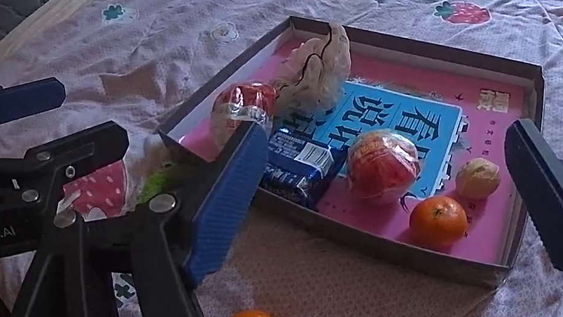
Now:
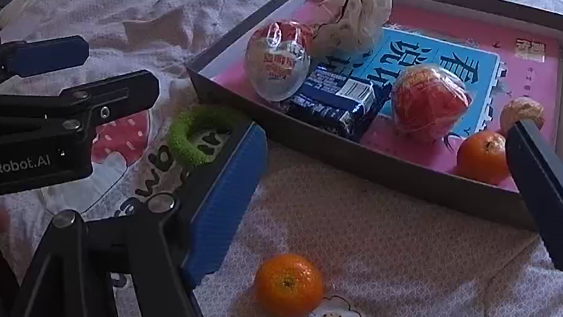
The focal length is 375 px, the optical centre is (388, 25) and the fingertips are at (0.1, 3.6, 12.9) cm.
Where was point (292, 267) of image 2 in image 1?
out of view
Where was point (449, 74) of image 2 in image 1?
[402, 140]
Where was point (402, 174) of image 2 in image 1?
[357, 237]
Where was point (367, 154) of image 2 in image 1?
[323, 220]
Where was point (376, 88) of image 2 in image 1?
[335, 151]
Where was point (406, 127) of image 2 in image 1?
[360, 194]
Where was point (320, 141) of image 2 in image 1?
[279, 205]
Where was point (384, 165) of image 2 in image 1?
[340, 230]
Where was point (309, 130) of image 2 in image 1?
[268, 196]
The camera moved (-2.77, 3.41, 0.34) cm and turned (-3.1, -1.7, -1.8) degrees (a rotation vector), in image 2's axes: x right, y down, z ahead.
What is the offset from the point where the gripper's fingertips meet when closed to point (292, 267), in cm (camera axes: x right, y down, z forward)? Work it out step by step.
Match in image 1: out of view, so can't triangulate
Depth ≈ 16.9 cm
Right of the camera ≈ -5.3 cm
Down from the camera ≈ 13.2 cm
Offset = (right, down, depth) - fingertips = (-5.3, 13.2, 16.9) - (0.1, 3.6, 12.9) = (-5.4, 9.6, 4.0) cm
Would closing now pinch that exact spot? no
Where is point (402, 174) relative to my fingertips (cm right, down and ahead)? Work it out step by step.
Match in image 1: (357, 237)
Lens distortion: too large to triangulate
Depth ≈ 21.9 cm
Right of the camera ≈ 0.8 cm
Down from the camera ≈ 9.2 cm
Offset = (right, down, depth) - fingertips = (0.8, 9.2, 21.9) - (0.1, 3.6, 12.9) = (0.7, 5.6, 9.0) cm
Would closing now pinch that exact spot? no
